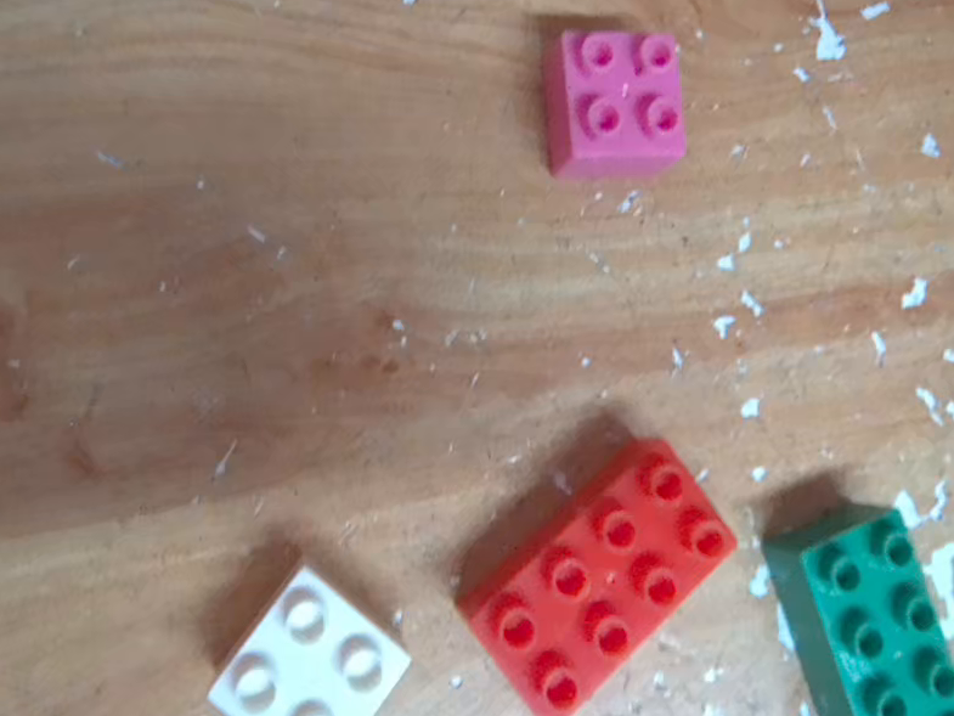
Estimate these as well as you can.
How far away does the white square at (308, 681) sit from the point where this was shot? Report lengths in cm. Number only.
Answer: 17.8
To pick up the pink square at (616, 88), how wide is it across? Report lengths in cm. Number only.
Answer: 3.5
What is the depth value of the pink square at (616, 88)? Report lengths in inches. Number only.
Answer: 8.4
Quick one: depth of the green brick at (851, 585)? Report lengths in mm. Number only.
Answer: 205
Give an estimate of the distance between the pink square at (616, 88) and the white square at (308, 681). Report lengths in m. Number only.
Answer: 0.154
